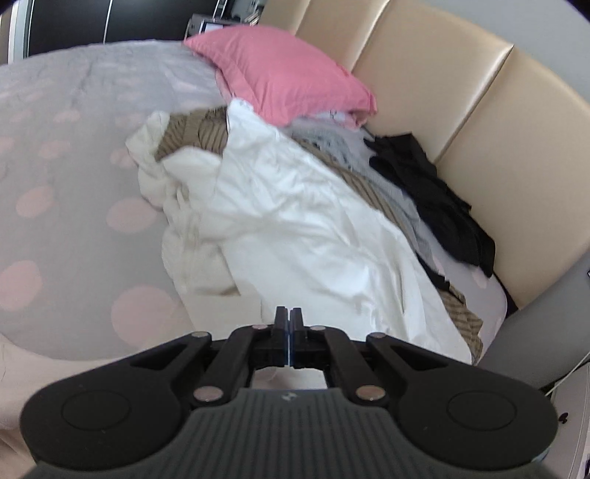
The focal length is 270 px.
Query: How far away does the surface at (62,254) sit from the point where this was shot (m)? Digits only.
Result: 0.256
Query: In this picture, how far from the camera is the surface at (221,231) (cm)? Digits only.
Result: 28.3
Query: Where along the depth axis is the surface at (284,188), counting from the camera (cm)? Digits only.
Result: 39.1
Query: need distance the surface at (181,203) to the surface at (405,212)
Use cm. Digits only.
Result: 41.6
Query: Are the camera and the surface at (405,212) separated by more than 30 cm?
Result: Yes.
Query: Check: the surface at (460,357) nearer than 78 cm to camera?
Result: Yes.
